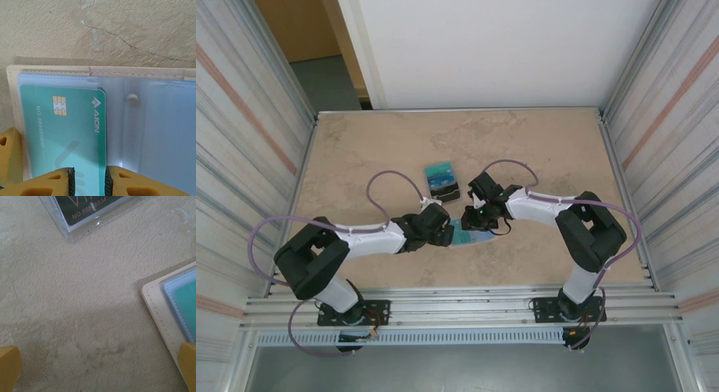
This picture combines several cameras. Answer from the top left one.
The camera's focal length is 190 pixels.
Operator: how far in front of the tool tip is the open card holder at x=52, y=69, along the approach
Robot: 4.1 cm.
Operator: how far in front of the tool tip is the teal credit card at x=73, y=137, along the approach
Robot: 2.1 cm.
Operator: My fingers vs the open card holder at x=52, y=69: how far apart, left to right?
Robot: Left by 2.3 cm.
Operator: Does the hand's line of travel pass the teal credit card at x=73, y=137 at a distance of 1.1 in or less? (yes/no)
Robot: Yes.
